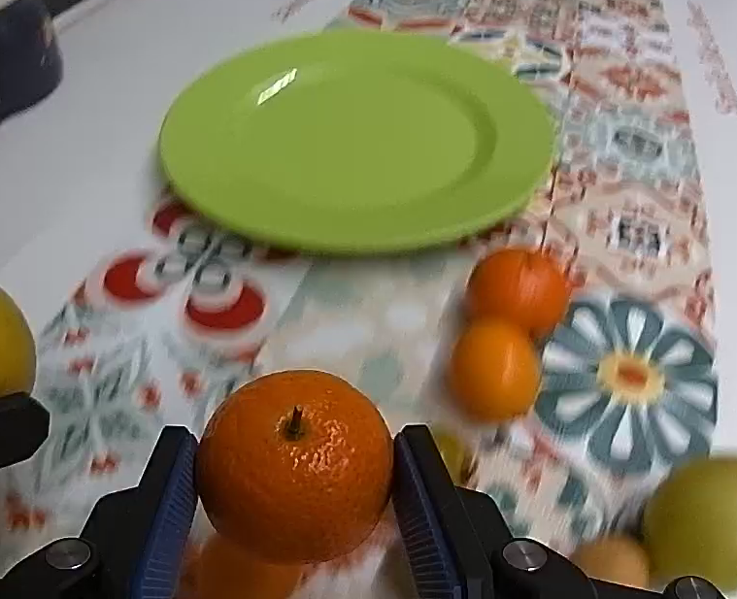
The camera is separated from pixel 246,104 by thirty-five centimetres.
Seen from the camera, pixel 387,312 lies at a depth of twenty-five centimetres.
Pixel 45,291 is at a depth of twenty-six centimetres.
